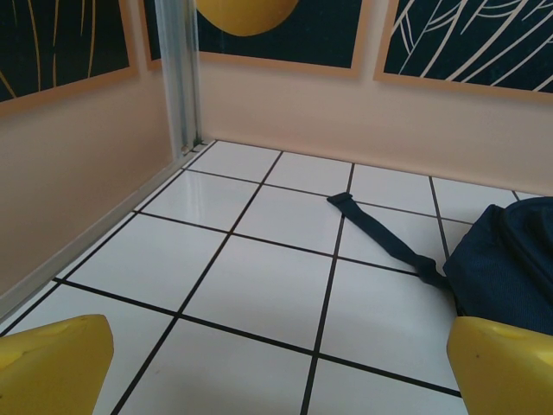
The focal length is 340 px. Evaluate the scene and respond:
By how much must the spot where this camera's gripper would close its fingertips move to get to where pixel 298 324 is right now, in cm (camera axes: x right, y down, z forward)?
(1.5, 4.7, 14.7)

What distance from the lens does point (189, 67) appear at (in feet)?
1.55

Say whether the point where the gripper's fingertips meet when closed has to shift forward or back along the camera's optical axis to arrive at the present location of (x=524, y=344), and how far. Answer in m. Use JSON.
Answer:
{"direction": "back", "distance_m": 0.019}

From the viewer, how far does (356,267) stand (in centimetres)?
29.3

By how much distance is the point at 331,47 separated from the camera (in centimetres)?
43.3

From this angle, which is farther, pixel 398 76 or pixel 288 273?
pixel 398 76

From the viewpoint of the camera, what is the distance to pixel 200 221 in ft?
1.10

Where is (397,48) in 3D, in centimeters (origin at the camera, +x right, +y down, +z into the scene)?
(14.9, -19.6, 41.4)

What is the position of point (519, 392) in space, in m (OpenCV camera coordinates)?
(0.050, 0.038, 0.070)

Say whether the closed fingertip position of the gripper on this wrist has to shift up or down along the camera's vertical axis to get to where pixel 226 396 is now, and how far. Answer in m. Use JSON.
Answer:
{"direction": "down", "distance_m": 0.074}

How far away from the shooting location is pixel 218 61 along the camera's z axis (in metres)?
0.48

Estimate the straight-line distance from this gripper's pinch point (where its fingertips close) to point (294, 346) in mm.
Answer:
145

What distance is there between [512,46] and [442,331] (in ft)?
1.11

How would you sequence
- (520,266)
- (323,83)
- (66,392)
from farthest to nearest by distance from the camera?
(323,83) > (520,266) > (66,392)

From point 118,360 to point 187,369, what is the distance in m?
0.04

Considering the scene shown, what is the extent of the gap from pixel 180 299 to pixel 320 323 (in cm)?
10.5

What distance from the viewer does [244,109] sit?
1.647ft

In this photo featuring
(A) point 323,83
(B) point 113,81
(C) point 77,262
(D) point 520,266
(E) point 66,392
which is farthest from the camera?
(A) point 323,83

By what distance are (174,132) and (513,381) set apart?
1.585ft

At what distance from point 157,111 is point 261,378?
36.8 centimetres

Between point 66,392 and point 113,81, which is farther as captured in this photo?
point 113,81

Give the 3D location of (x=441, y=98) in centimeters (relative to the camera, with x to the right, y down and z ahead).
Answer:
(20.8, -13.8, 42.4)

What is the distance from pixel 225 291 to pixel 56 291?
0.12 m

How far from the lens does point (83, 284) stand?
260 mm

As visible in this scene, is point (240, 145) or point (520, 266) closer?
point (520, 266)

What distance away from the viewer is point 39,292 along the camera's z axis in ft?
0.82

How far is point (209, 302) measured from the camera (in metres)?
0.25
